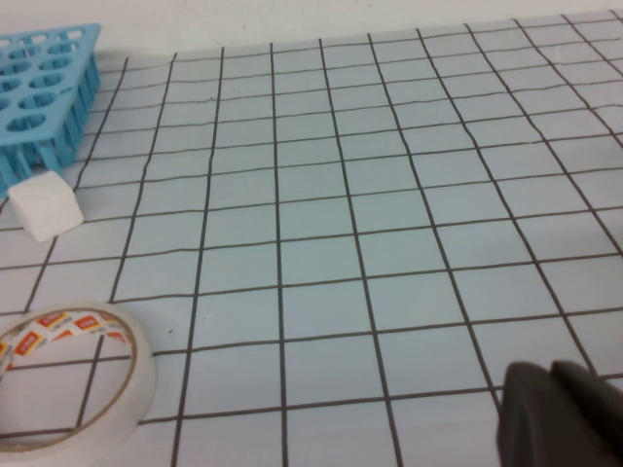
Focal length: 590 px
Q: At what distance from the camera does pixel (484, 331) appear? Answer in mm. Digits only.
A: 275
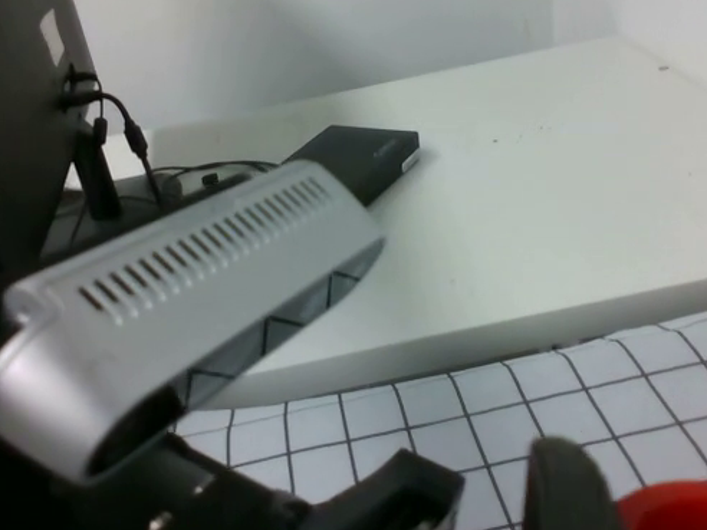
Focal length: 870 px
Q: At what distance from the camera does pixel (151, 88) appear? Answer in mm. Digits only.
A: 1211
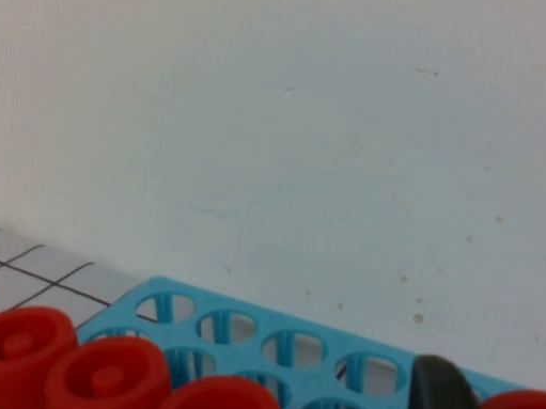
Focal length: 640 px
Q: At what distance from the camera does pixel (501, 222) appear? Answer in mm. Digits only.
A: 260
